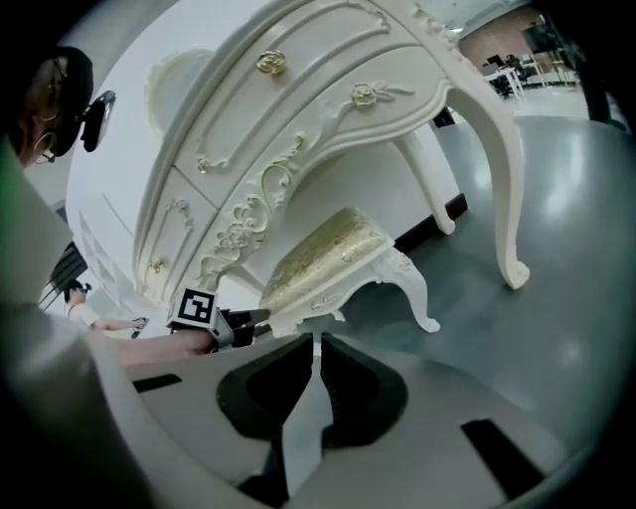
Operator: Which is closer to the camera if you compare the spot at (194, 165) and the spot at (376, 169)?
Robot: The spot at (194, 165)
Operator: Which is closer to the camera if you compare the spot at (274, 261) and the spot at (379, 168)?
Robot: The spot at (379, 168)
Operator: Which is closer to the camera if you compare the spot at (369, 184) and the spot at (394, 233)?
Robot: The spot at (369, 184)
